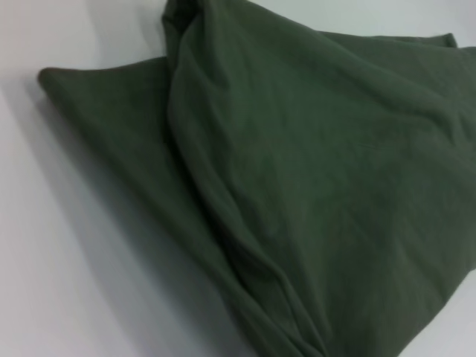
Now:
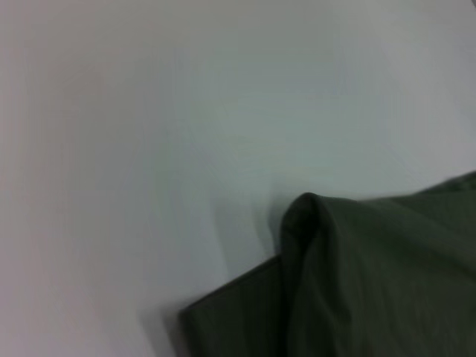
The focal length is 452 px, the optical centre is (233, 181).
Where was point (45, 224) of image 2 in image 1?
out of view
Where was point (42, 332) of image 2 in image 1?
out of view
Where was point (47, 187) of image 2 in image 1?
out of view
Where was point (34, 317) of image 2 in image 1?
out of view
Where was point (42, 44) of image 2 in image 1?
out of view
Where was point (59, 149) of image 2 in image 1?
out of view
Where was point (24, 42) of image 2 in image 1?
out of view
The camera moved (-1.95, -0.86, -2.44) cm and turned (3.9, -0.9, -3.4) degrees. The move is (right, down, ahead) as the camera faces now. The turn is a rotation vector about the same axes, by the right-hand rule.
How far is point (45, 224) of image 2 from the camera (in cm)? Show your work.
Same point in image 1: out of view, so can't triangulate
Estimated depth ≈ 19.9 cm
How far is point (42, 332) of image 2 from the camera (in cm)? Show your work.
Same point in image 1: out of view, so can't triangulate
Estimated depth ≈ 17.9 cm
